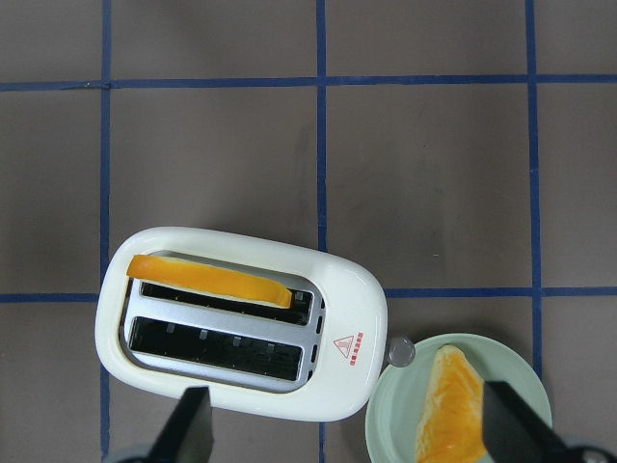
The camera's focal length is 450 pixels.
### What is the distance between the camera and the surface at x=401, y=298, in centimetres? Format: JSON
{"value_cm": 49.7}

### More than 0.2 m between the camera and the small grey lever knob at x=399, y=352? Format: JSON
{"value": true}

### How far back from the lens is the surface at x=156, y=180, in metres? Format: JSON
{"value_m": 0.499}

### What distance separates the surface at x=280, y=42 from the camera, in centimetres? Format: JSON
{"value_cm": 50.0}

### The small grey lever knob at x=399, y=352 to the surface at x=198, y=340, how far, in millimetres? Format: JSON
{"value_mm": 162}

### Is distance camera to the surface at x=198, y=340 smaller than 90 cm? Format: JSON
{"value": true}

